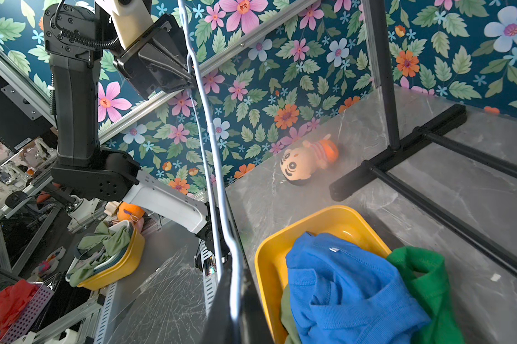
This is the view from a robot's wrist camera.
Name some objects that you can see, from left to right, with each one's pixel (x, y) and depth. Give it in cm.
green cloth garment: [113, 243]; 71.5 cm
yellow plastic bin: [130, 260]; 75.1 cm
orange toy: [298, 164]; 62.6 cm

